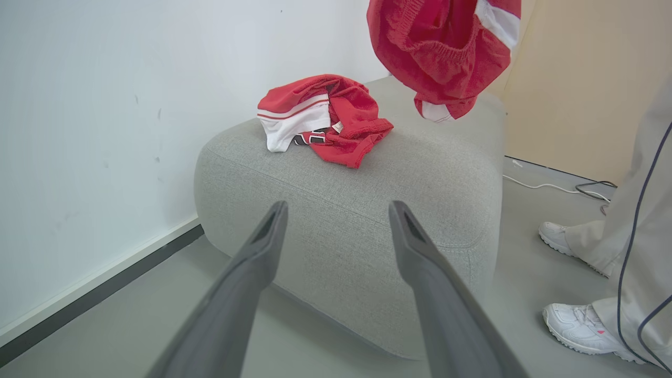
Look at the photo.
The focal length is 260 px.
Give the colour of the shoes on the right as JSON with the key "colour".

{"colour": "white"}

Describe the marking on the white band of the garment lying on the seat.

Thin red stripe

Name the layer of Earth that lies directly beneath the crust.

The mantle

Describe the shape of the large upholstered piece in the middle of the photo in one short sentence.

It is a chunky block with rounded edges.

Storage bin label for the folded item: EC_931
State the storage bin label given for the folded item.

EC_931

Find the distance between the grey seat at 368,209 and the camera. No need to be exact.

Roughly 14 in.

